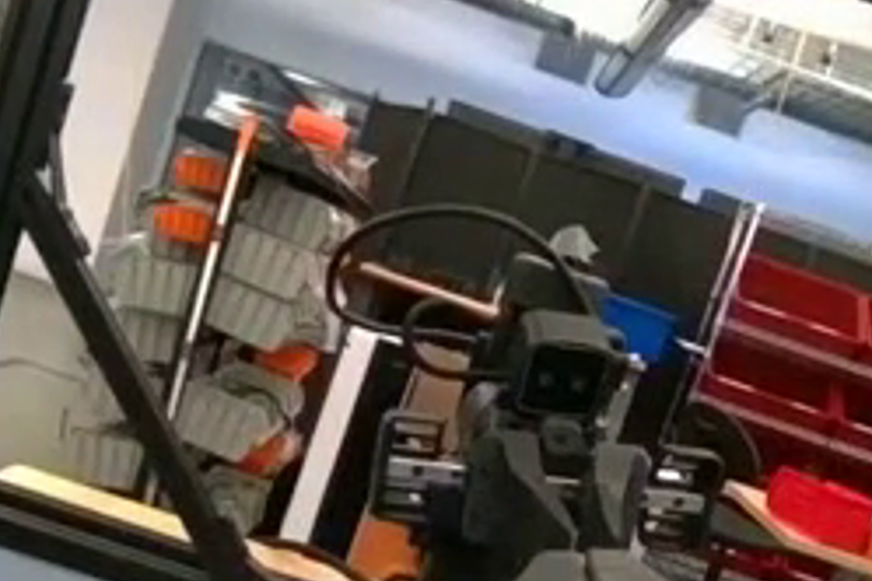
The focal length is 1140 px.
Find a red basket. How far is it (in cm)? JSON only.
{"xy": [807, 502], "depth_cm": 239.5}
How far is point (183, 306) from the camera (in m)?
2.340
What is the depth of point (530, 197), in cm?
381.6
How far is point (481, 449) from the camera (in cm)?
57.0
